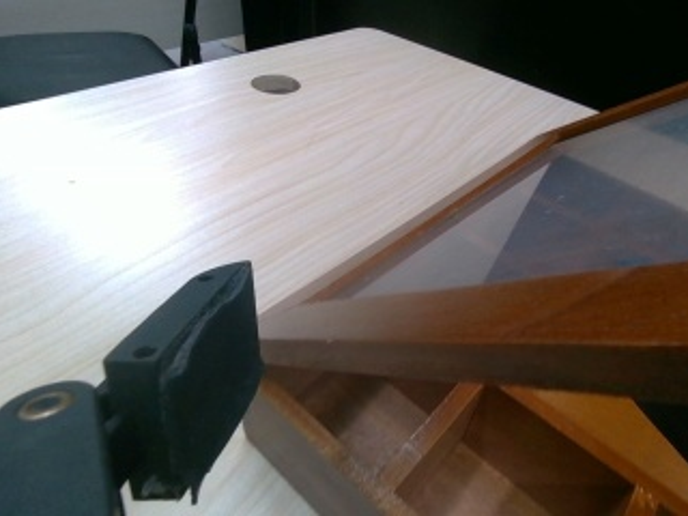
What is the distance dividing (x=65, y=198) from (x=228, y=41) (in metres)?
1.911

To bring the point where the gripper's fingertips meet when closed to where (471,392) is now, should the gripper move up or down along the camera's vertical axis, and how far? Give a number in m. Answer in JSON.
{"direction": "down", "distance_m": 0.042}

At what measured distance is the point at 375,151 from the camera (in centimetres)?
39.6

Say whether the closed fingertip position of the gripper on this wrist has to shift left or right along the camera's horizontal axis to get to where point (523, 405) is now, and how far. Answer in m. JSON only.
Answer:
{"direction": "right", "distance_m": 0.046}

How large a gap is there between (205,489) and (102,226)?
0.184m

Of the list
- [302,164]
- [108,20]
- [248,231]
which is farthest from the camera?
[108,20]

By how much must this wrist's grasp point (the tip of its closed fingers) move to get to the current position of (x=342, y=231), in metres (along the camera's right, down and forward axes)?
(-0.020, -0.025, 0.201)

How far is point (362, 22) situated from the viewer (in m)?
1.178

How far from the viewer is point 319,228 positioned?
31.3 centimetres

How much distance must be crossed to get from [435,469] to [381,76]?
443 mm

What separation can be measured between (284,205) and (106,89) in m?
0.240

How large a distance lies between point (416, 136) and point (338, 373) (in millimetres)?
266

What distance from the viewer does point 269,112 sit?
435mm

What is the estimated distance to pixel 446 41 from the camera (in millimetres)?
1023

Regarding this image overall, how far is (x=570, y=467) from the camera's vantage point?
162 mm

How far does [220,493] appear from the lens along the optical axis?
0.187 m

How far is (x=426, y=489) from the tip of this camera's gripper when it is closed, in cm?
11.6

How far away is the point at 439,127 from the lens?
1.441 ft

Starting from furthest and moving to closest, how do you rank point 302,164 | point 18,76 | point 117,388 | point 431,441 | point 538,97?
point 18,76 > point 538,97 > point 302,164 > point 431,441 > point 117,388

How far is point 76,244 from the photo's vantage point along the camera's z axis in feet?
0.944

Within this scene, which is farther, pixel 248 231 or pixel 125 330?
pixel 248 231

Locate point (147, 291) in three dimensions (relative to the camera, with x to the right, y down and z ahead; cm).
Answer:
(-10.6, 1.8, 26.3)

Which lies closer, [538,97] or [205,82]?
[205,82]

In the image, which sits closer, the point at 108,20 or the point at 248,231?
the point at 248,231

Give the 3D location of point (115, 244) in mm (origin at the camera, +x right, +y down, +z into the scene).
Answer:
(-135, -8, 290)

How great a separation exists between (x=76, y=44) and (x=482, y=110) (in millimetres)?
1032

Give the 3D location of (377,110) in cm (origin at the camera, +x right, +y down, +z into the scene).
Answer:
(3.4, -14.5, 45.7)
